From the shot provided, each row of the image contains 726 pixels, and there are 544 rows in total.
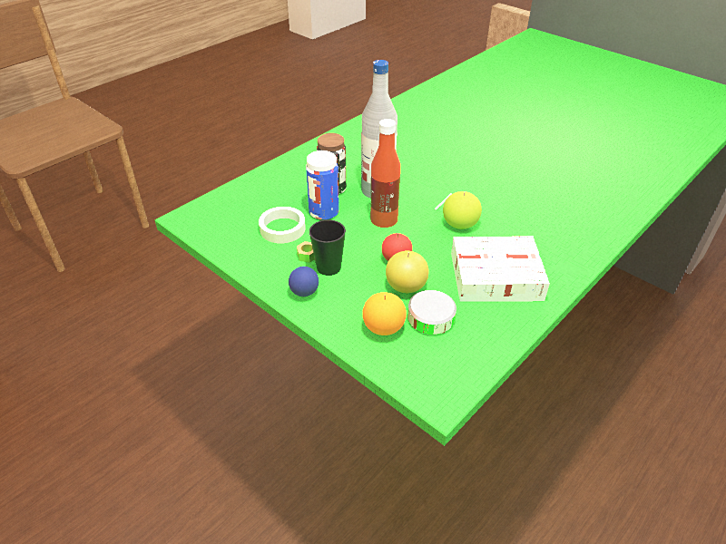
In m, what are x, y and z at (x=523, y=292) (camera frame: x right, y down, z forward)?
(0.294, 0.037, 1.103)

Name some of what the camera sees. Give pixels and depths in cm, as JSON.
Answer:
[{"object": "cup", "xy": [328, 250], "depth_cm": 111.7}, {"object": "nut", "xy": [305, 252], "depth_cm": 119.0}, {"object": "bottle", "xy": [385, 179], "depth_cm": 120.0}]

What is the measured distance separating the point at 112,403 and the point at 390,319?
1.27 metres

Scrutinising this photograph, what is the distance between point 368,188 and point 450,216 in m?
0.21

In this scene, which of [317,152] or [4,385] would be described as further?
[4,385]

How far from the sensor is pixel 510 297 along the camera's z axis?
111.3 centimetres

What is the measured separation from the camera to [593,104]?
1.70m

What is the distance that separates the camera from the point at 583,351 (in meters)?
2.07

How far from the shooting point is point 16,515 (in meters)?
1.63

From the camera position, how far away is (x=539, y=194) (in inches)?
54.18

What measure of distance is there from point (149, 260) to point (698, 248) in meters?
2.13

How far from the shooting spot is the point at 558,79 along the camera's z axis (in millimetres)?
1826

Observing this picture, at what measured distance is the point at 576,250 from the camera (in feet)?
4.03

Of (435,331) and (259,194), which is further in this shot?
(259,194)

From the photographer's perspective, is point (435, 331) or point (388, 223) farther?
point (388, 223)

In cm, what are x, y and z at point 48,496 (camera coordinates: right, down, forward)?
(-87.4, 62.5, 167.1)

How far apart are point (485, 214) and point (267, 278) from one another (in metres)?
0.50

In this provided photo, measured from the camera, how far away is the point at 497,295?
110.7cm
